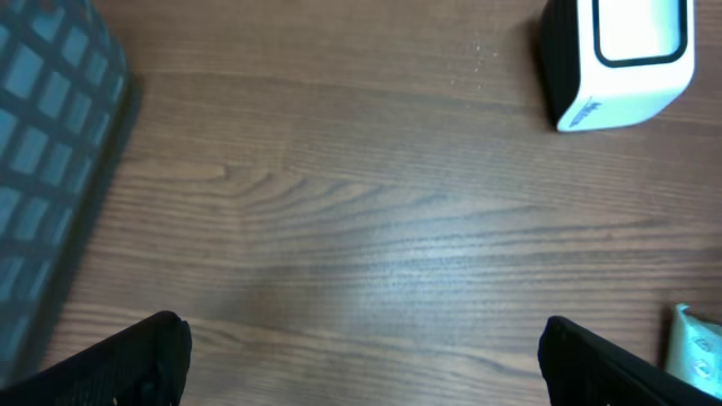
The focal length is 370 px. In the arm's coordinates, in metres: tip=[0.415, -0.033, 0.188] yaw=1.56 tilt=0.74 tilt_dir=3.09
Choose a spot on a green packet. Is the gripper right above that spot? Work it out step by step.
Green packet: at (695, 342)
Spot straight below the gripper: (350, 317)
Gap right in the picture ≈ 0.244 m
Gap up in the picture ≈ -0.015 m
Picture right, in the arm's axes = (cos(yaw), sin(yaw)) = (cos(1.56), sin(1.56)) = (0.011, 1.000)
Picture up, in the arm's axes = (-sin(yaw), cos(yaw)) = (-1.000, 0.011)
Move = gap right × picture right + gap up × picture up = 0.244 × (0.011, 1.000) + (-0.015) × (-1.000, 0.011) = (0.018, 0.244) m
New position = tip + move = (0.415, -0.033) + (0.018, 0.244) = (0.433, 0.211) m
Distance to move = √(0.018² + 0.244²) = 0.245 m
Lined up (within 0.02 m)? 0.245 ≥ 0.02, so no
